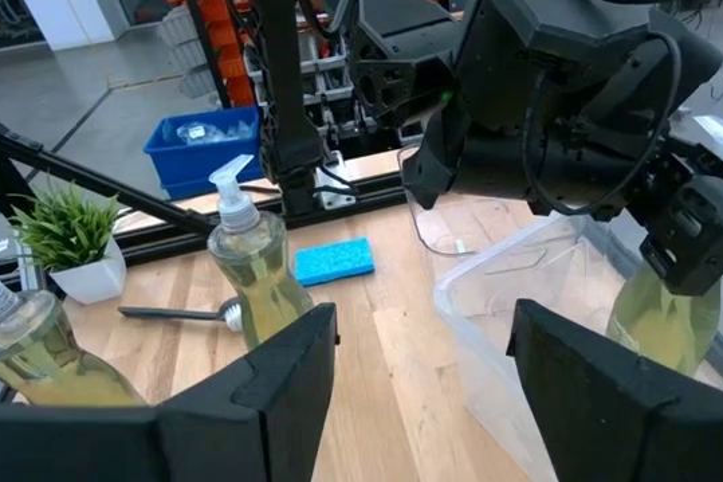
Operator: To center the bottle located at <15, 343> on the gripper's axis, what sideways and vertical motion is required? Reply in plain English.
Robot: The move is 25.4 centimetres left and 10.8 centimetres down.
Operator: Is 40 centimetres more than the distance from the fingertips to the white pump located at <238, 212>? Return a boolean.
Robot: true
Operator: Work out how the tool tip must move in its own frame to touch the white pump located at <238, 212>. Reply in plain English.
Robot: In the gripper frame, the offset from the fingertips to the white pump located at <238, 212> is 11.6 centimetres left, 3.7 centimetres down and 21.4 centimetres forward.
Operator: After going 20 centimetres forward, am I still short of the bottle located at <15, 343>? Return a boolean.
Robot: false
